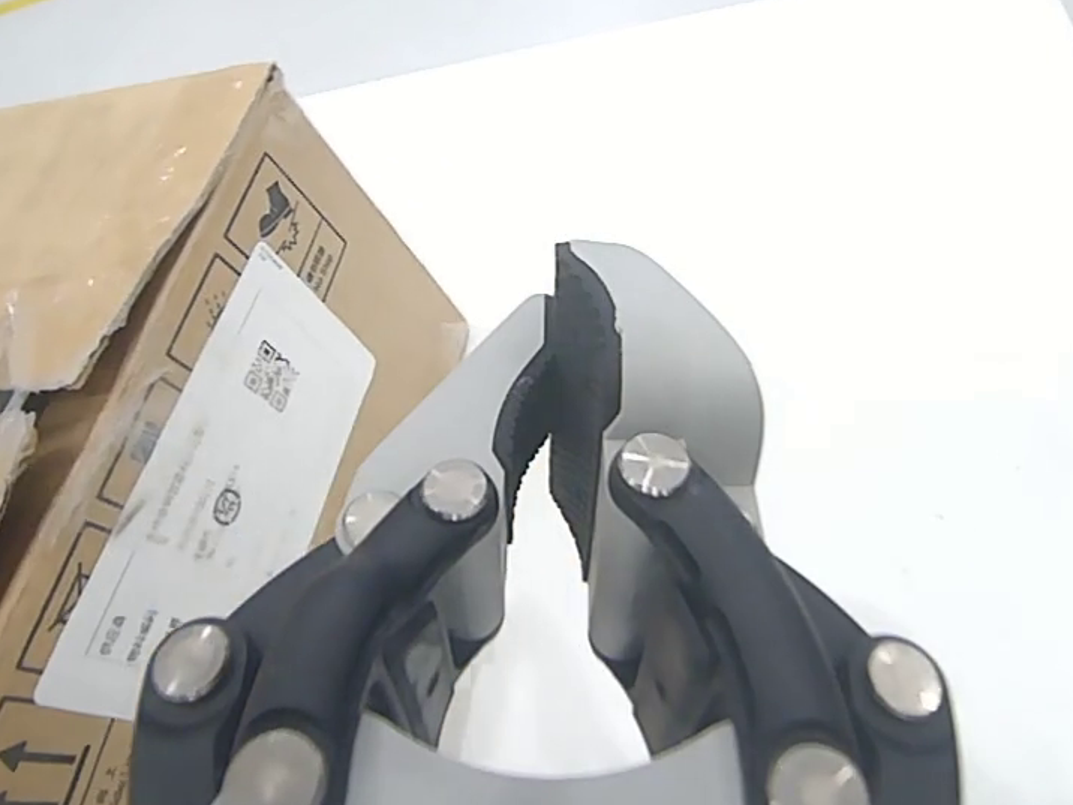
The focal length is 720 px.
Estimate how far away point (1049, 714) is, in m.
0.21
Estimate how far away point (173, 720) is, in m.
0.07
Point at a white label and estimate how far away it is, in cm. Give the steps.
Position in the image: (186, 499)
Edge pixels: (120, 719), (326, 306)
Size in the image = sqrt((326 - 120)^2 + (719 - 306)^2) = 462 px
True size ≈ 13.1 cm
Depth = focal length * true size / size in the image = 720 * 13.1 / 462 = 20.4 cm
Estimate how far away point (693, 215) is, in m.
0.35
